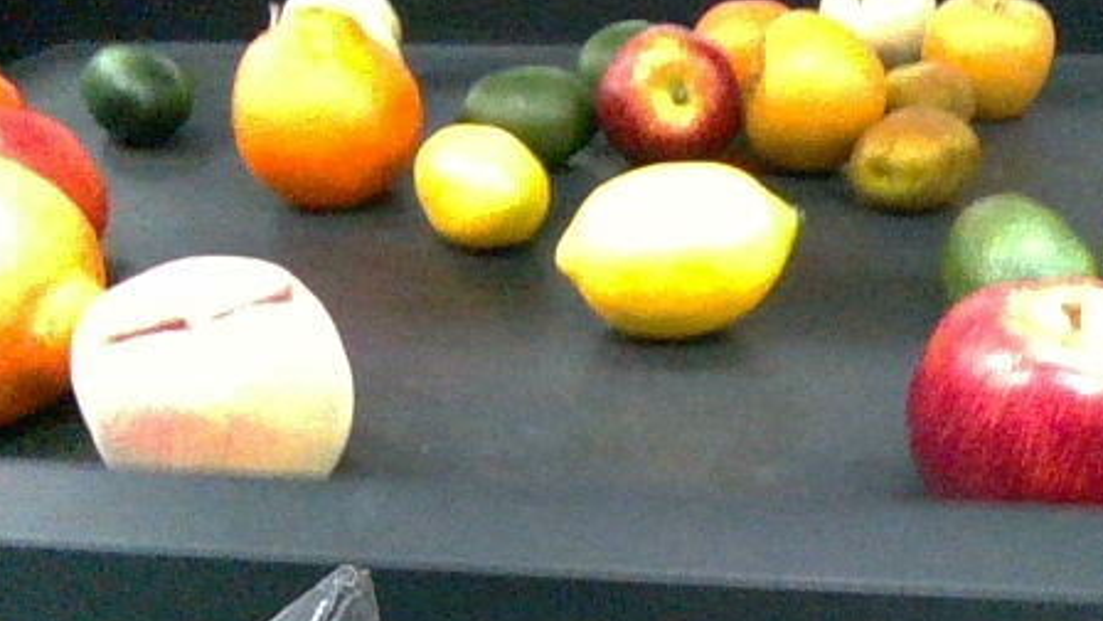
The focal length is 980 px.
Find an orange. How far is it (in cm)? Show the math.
Pixel: (326, 104)
Opposite edges: (265, 186), (378, 43)
Size in the image = √((378 - 265)² + (186 - 43)²) = 182 px
True size ≈ 9.3 cm
Distance = focal length · true size / size in the image = 980 · 9.3 / 182 = 50.1 cm
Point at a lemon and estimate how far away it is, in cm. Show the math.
Pixel: (678, 250)
Opposite edges: (615, 331), (735, 166)
Size in the image = √((735 - 615)² + (331 - 166)²) = 204 px
True size ≈ 8.1 cm
Distance = focal length · true size / size in the image = 980 · 8.1 / 204 = 38.9 cm
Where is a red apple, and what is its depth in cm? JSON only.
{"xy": [1067, 395], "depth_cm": 23.3}
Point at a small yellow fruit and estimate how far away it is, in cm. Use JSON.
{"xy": [483, 186], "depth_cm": 43.9}
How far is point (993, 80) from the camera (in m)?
0.62
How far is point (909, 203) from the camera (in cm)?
50.3
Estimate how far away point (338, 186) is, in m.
0.49
